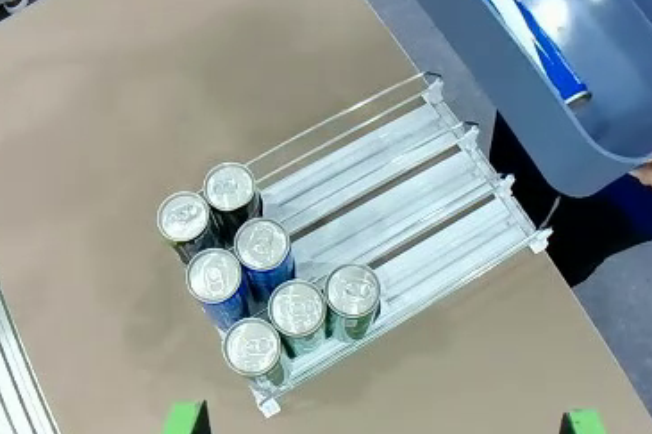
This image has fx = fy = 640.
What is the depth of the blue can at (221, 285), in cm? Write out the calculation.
Physical size ~ 4.7 cm
Edge pixels: (198, 301), (241, 272)
Apparent size = sqrt((241 - 198)**2 + (301 - 272)**2) = 52 px
Distance = focal length * physical size / apparent size = 640 * 4.7 / 52 = 57.8 cm
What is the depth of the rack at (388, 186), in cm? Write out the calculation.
Physical size ~ 26.1 cm
Edge pixels: (293, 138), (405, 320)
Apparent size = sqrt((405 - 293)**2 + (320 - 138)**2) = 214 px
Distance = focal length * physical size / apparent size = 640 * 26.1 / 214 = 78.1 cm
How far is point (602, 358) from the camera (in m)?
0.71
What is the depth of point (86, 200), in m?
0.74
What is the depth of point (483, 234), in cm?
74.6
